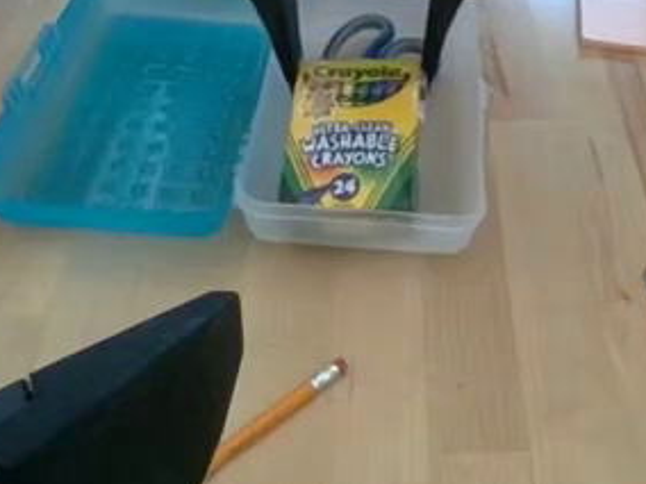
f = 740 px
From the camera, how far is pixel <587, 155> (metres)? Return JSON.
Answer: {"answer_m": 0.452}
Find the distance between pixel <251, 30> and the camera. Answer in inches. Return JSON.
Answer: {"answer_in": 20.6}
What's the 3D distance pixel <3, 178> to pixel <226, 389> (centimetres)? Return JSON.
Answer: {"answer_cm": 35.4}
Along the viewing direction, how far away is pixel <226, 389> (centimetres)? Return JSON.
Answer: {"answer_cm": 10.6}
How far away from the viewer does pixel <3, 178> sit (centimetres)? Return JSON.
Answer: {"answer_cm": 42.0}
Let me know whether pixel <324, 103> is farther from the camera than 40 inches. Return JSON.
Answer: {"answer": false}
